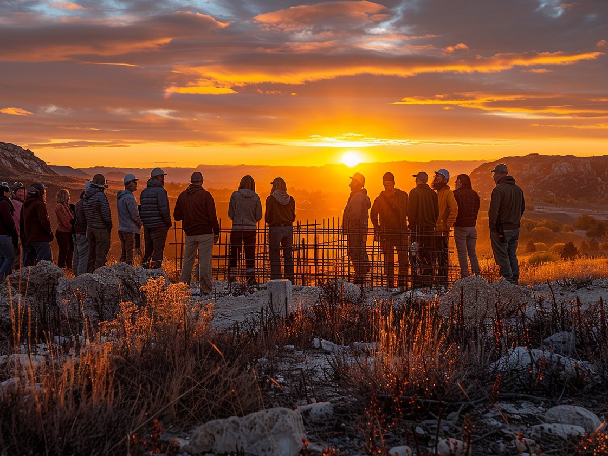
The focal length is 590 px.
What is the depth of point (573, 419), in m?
3.859
